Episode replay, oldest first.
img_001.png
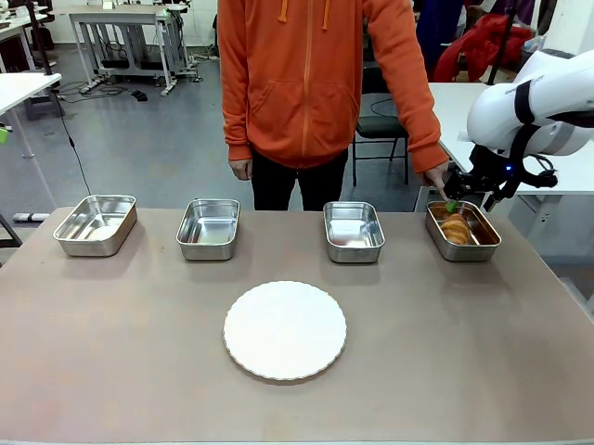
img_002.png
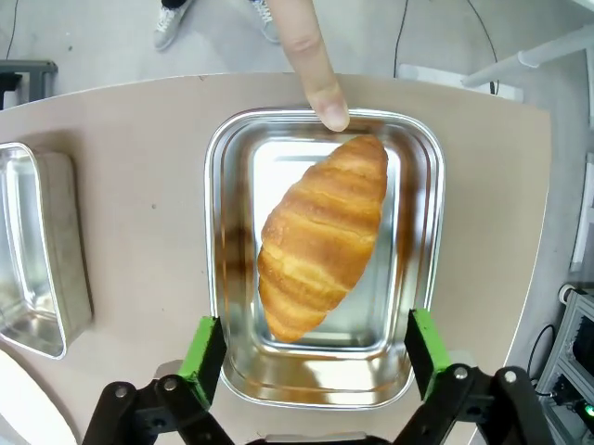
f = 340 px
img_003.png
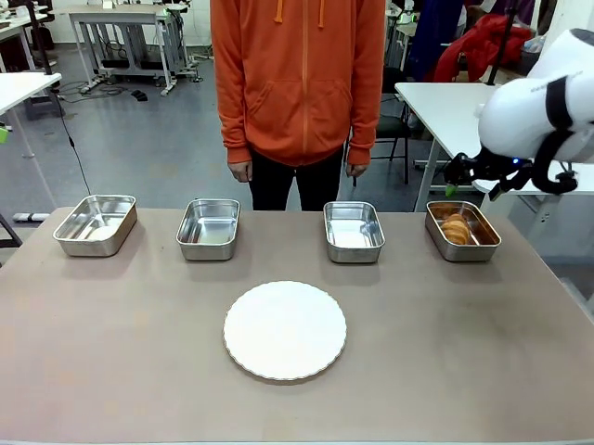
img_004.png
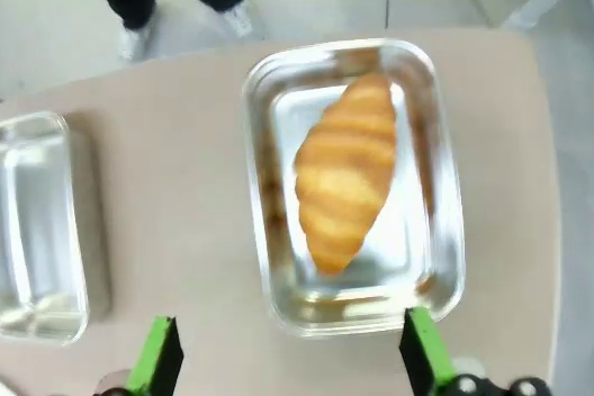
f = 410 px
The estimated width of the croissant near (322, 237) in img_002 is 6.3 centimeters.
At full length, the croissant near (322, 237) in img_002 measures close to 12.5 centimeters.
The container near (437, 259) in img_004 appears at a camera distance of 27.4 centimeters.
